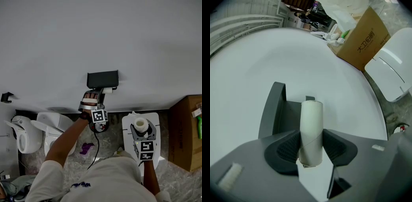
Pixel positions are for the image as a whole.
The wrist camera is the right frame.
Q: Find out if the spot at pixel x=294, y=97 is farther than 100 mm from the camera
Yes or no?
A: yes
Q: Let me know the depth of the spot at pixel x=319, y=96. A rough figure will do.
A: Looks like 238 mm.
Q: Between the bare cardboard tube @ x=311, y=118 and the spot at pixel x=294, y=97, how far is it? A rough figure will do.
A: Around 130 mm.
Q: how far away is the bare cardboard tube @ x=311, y=118 from the camera in this shot
A rough figure will do.
A: Looks like 90 mm.
Q: From the camera's viewpoint, is the spot at pixel x=358, y=71 closer in than the spot at pixel x=336, y=129? Yes or no?
A: no
Q: Which one is closer up, the spot at pixel x=282, y=125 or the spot at pixel x=325, y=66?
A: Should be the spot at pixel x=282, y=125.
